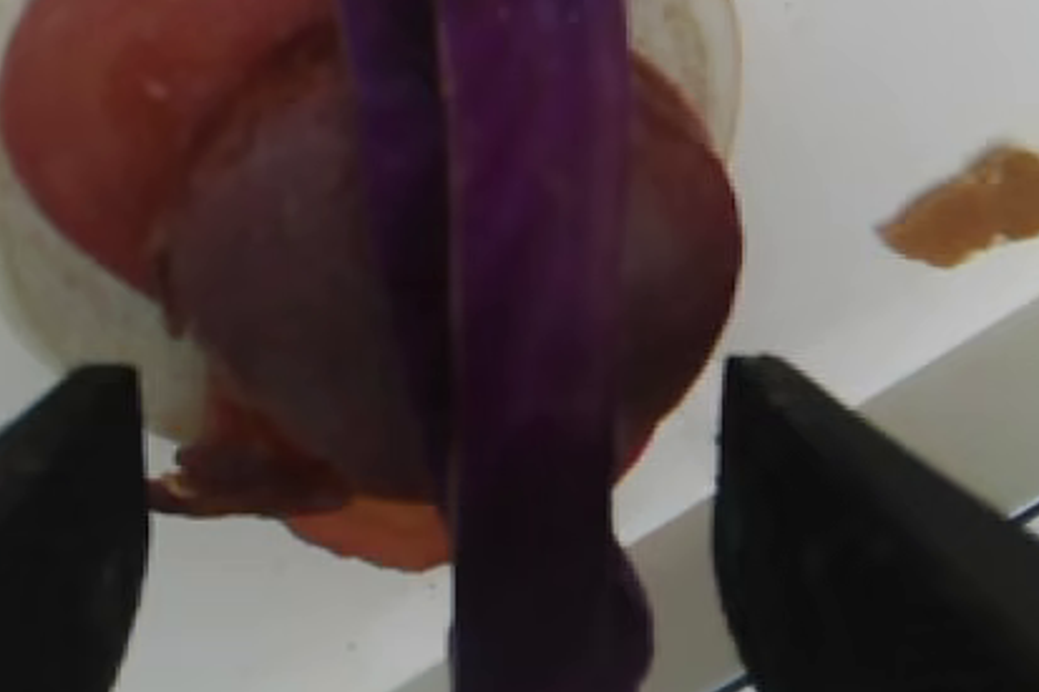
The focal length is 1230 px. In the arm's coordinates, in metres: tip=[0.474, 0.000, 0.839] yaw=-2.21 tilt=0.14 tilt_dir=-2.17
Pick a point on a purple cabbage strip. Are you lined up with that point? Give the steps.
Purple cabbage strip: pixel (509, 323)
Spot straight below the gripper: (435, 451)
Gap right in the image ~ 0.004 m
Gap up in the image ~ 0.019 m
Image right, in the arm's axes = (cos(yaw), sin(yaw)) = (cos(-2.21), sin(-2.21)) = (-0.597, -0.803)
Image up, in the arm's axes = (-sin(yaw), cos(yaw)) = (0.803, -0.597)
Move = gap right * image right + gap up * image up = 0.004 * (-0.597, -0.803) + 0.019 * (0.803, -0.597) = (0.013, -0.015) m
New position = tip + move = (0.474, 0.000) + (0.013, -0.015) = (0.487, -0.015) m
Length of the move = sqrt(0.013**2 + (-0.015)**2) = 0.01985 m
Lined up (within 0.02 m)? 0.01985 < 0.02, so yes
